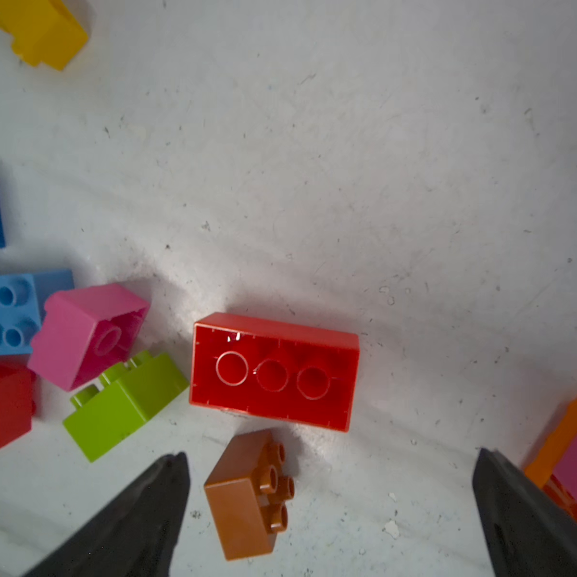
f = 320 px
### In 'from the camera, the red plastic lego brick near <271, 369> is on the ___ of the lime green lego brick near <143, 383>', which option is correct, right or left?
right

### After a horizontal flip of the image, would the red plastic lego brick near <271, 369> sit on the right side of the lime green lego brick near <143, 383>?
no

